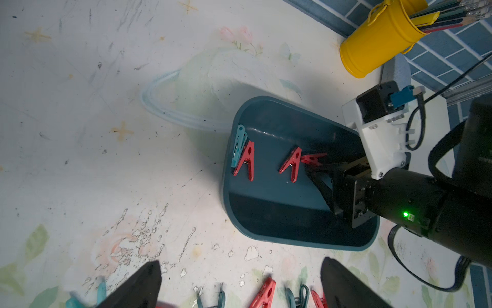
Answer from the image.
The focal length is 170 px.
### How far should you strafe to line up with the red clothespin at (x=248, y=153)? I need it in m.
0.011 to the right

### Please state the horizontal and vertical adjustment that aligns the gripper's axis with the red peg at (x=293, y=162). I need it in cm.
8.5 to the right, 3.9 down

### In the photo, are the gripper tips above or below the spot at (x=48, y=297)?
above

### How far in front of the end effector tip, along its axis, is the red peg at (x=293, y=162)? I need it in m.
0.191

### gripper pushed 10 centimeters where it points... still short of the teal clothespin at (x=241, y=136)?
yep

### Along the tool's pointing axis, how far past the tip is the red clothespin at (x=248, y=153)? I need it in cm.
17.5

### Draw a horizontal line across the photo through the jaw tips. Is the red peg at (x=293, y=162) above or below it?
above

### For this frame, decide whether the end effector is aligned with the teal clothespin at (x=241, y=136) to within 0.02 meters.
yep

